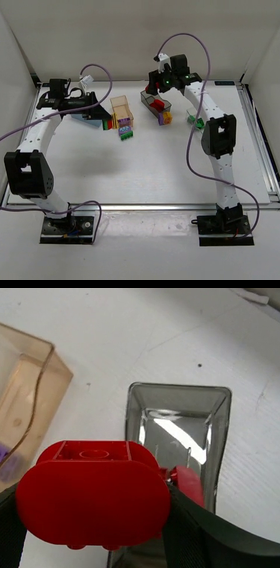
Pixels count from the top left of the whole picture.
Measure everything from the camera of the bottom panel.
Before the grasp: does the rounded red lego at (93, 498) fit within a 30 mm grip aperture?
no

depth from camera for the rounded red lego at (93, 498)
Give it in mm.
116 mm

What's the distance from my viewpoint to the tan-orange bin at (10, 368) in mm?
338 mm

